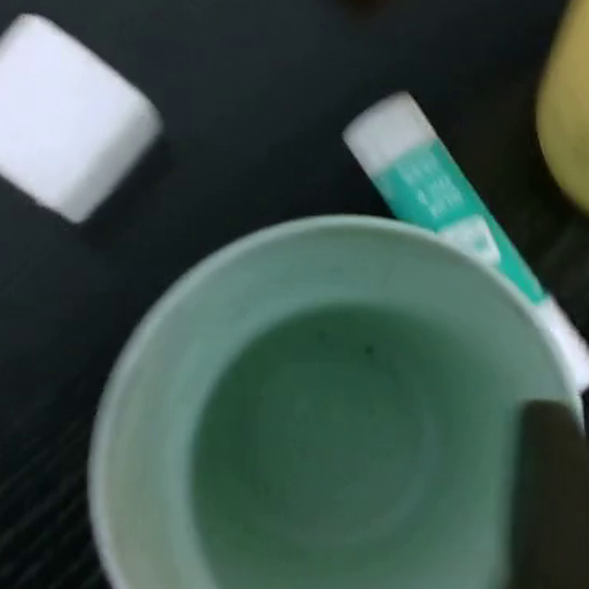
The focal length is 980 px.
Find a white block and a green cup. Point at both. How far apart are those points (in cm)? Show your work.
White block: at (47, 118), depth: about 23.6 cm
Green cup: at (314, 459), depth: about 22.2 cm
Gap in the image plane: about 10.2 cm
Depth gap = 23.6 - 22.2 = 1.4 cm
Straight-line distance = sqrt(gap in the image plane^2 + depth gap^2) = sqrt(10.2^2 + 1.4^2) = 10.3 cm
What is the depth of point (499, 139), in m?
0.267
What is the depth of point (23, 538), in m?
0.239
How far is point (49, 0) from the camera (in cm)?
27.2
